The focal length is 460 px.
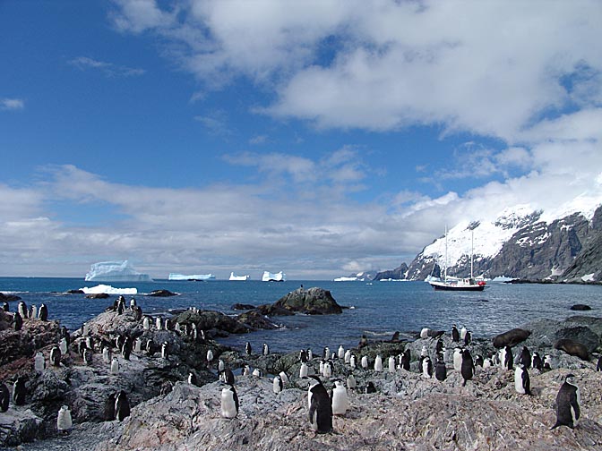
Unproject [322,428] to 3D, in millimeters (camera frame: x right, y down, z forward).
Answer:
(391, 3773, 8508)

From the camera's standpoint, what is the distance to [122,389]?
57.9ft

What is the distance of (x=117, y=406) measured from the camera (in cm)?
1427

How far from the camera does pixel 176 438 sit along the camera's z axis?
33.4 feet

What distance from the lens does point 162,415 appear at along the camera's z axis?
1112 centimetres

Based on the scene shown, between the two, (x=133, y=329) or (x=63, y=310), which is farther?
(x=63, y=310)

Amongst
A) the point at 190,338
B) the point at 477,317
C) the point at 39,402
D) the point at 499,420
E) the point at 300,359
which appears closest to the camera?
the point at 499,420

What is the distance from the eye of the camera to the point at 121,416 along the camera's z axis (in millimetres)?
14188

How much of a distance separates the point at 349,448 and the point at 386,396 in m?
5.72

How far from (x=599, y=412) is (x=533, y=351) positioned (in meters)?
12.8

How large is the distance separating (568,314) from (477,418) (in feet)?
183

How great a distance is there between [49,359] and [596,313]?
6107cm

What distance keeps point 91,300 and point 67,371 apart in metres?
67.4

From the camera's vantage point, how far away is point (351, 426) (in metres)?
9.04

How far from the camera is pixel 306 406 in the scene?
980cm

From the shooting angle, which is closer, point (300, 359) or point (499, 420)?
point (499, 420)

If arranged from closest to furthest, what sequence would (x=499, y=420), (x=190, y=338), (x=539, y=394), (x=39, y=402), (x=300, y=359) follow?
(x=499, y=420), (x=539, y=394), (x=39, y=402), (x=300, y=359), (x=190, y=338)

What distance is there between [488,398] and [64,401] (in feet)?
46.5

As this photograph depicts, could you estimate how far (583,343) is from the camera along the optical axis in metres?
26.6

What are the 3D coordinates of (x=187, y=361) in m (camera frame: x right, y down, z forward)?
(-6.12, 7.33, 24.72)

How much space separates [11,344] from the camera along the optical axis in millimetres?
20125

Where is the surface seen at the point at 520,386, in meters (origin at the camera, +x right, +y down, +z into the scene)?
(6.00, 4.39, 12.48)

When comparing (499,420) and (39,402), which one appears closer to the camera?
(499,420)
